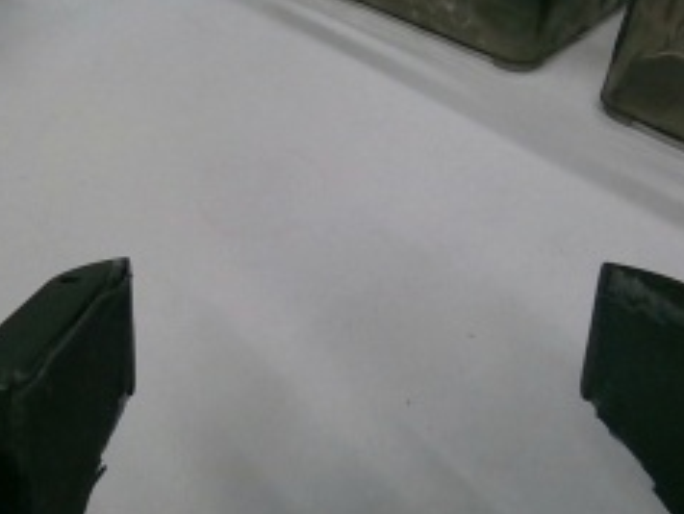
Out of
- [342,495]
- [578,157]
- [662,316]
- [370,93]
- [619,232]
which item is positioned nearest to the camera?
[662,316]

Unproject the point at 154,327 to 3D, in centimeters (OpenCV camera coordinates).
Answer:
(-4.8, 1.8, 15.9)

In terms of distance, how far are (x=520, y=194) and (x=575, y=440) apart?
0.07 m

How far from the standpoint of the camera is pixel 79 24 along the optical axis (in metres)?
0.27

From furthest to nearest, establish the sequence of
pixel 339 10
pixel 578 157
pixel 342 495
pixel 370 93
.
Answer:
pixel 339 10 → pixel 370 93 → pixel 578 157 → pixel 342 495

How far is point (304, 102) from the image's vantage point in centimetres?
22.0

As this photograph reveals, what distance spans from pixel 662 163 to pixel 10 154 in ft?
0.69

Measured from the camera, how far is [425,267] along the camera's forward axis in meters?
0.17

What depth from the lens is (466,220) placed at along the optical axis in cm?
17.8

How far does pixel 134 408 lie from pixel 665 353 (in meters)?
0.11

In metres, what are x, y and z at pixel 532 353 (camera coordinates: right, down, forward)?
(0.044, 0.022, 0.149)

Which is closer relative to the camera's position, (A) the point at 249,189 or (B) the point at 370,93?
(A) the point at 249,189

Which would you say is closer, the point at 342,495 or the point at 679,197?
the point at 342,495

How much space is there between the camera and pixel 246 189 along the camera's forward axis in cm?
19.2

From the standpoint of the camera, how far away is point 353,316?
0.16 metres

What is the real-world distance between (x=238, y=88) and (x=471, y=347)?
133mm

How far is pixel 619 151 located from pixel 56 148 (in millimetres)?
183

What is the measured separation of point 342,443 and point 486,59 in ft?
0.51

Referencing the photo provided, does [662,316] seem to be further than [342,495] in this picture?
No

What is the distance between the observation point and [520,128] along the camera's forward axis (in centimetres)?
20.4

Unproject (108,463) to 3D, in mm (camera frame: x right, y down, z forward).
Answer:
(-51, 45, 135)

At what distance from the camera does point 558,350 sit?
0.15m

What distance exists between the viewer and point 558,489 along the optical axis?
128 millimetres
